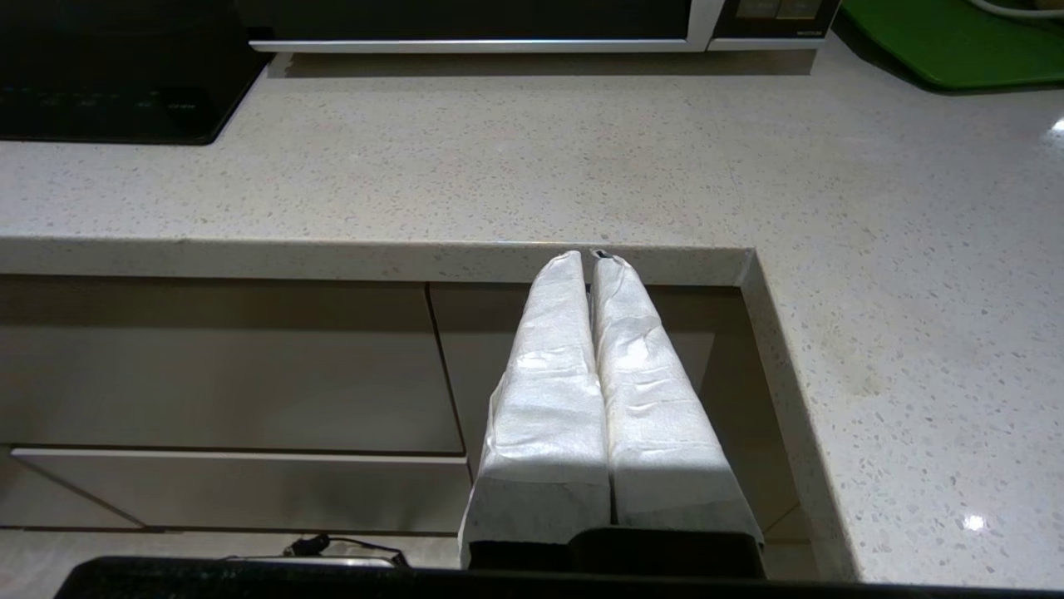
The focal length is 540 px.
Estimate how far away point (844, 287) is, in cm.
31.8
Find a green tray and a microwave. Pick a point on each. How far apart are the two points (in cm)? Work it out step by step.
Green tray: at (966, 48), depth ≈ 46.3 cm
Microwave: at (293, 26), depth ≈ 43.1 cm
Gap across the image ≈ 57.7 cm
Depth gap = 46.3 − 43.1 = 3.2 cm
Total distance = √(gap across the image² + depth gap²) = √(57.7² + 3.2²) = 57.8 cm
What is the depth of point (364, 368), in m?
0.485
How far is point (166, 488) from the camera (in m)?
0.745
